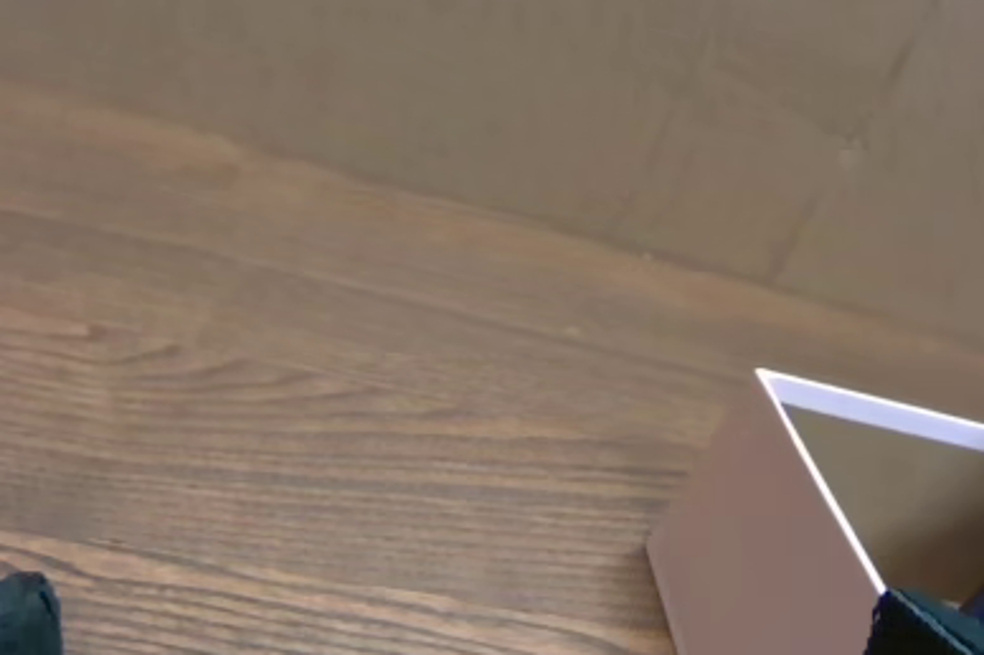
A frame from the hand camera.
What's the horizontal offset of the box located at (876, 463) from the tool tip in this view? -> Probably 18.0 cm to the right.
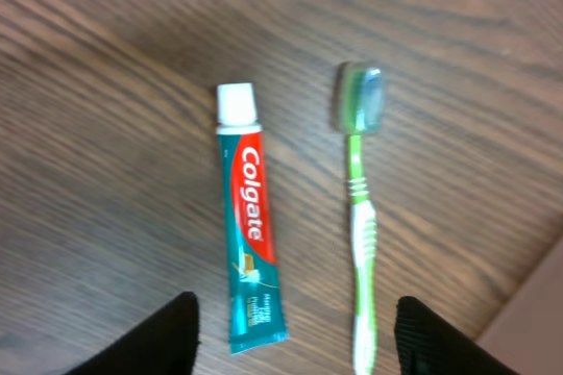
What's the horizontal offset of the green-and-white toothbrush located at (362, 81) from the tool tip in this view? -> Probably 3.1 cm to the right.
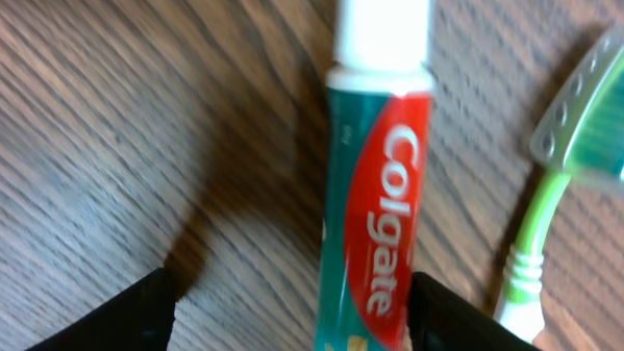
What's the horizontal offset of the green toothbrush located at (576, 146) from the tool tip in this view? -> Probably 6.9 cm to the right.
